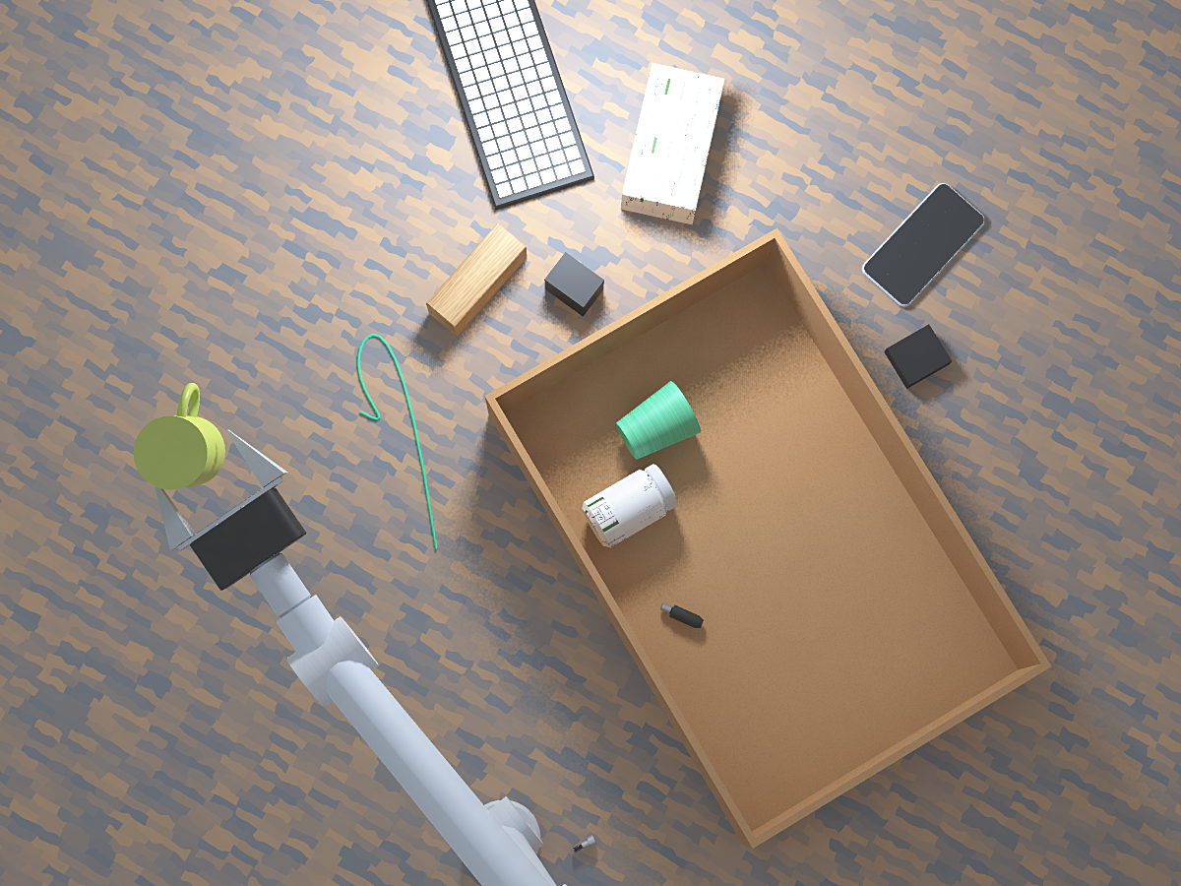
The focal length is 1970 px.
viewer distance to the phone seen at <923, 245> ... 2.45 metres.
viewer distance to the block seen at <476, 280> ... 2.39 metres.
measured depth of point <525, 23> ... 2.49 metres.
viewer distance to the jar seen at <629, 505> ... 2.33 metres.
